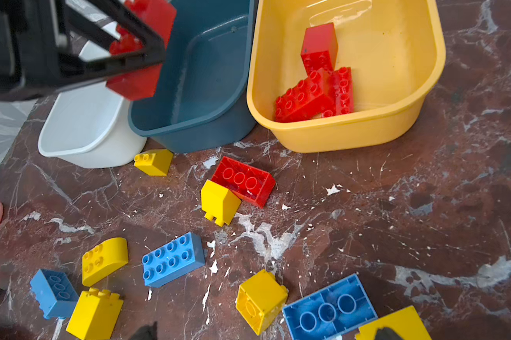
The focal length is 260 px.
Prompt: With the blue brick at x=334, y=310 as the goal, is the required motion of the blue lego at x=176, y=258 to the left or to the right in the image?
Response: right

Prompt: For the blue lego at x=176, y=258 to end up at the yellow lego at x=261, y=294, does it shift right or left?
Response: right

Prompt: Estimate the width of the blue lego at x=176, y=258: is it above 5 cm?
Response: no

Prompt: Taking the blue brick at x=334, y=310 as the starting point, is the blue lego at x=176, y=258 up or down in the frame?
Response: up

